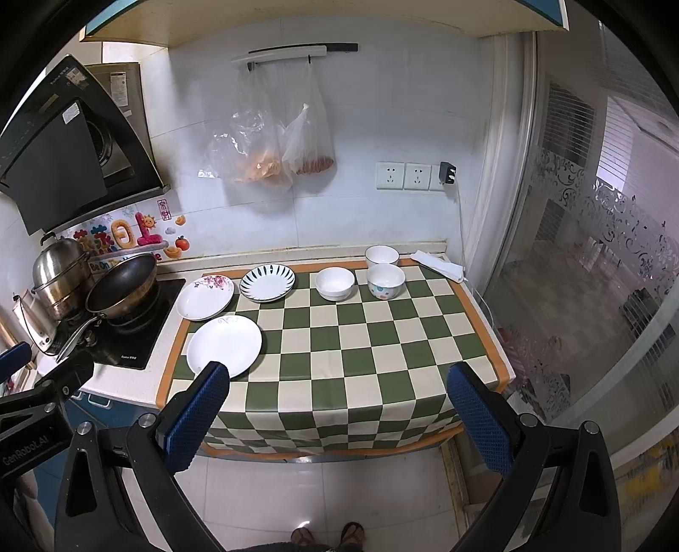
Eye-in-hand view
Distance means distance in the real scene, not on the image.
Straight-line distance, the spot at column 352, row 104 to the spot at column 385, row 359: 69.4 centimetres.
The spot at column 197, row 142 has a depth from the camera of 62.0 centimetres.
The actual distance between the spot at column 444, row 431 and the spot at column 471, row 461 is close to 41.1 centimetres.
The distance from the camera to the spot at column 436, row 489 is 91.8 centimetres.
